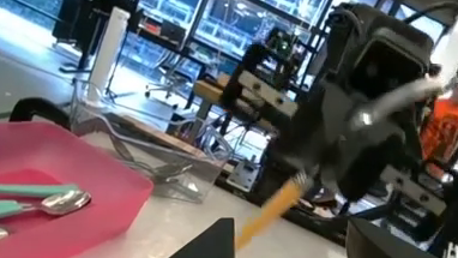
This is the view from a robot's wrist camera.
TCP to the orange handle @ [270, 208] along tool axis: 11 cm.
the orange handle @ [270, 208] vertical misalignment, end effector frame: 4 cm down.
